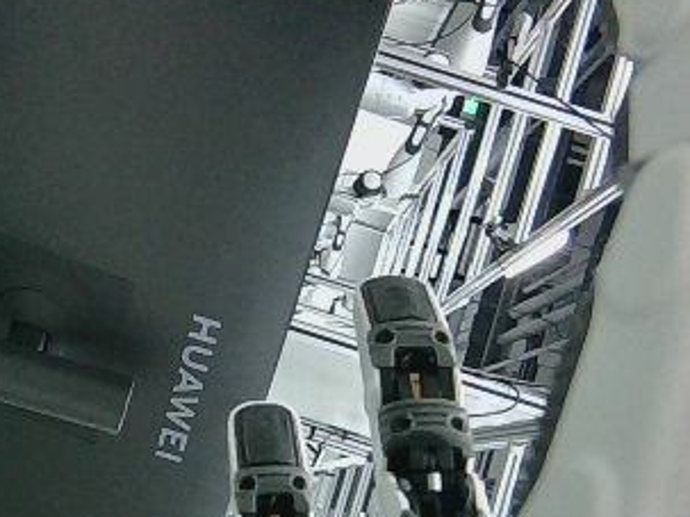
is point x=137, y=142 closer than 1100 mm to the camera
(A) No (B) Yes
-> (B)
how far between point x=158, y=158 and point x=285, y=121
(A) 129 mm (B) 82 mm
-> (B)
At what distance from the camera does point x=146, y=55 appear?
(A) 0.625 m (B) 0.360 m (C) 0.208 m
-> (A)
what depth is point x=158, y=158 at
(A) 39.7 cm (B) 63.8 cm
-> (B)
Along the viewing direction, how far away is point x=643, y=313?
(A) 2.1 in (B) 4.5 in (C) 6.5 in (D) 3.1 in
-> (D)
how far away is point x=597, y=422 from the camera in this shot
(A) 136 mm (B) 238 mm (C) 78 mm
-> (C)
